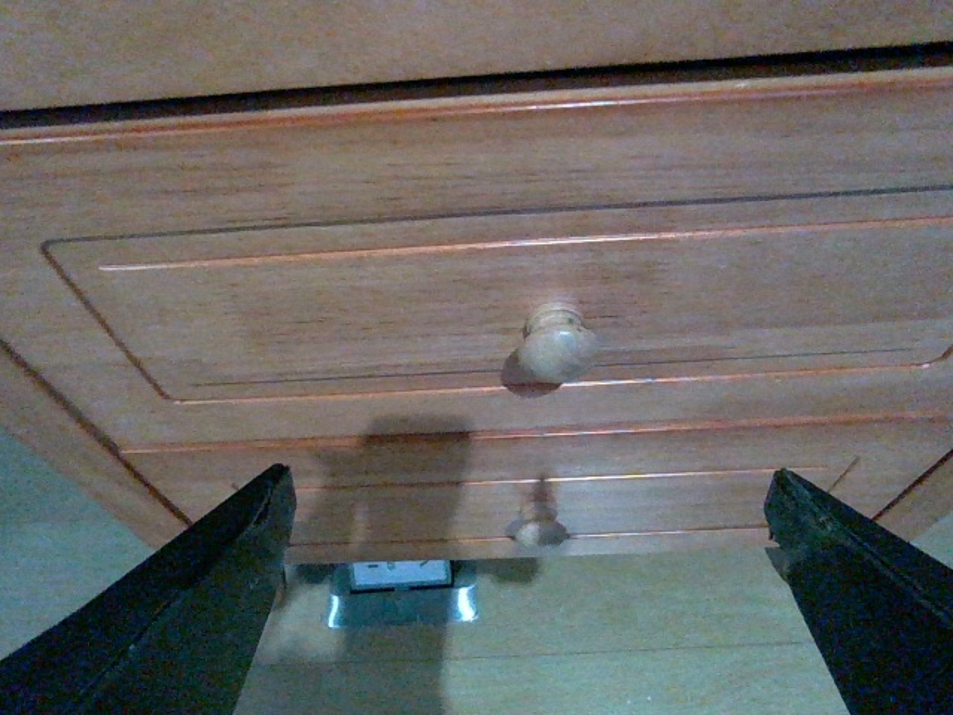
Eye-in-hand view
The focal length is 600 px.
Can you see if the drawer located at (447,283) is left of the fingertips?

yes

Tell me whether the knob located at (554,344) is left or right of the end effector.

right

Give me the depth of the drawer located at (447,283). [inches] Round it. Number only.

7

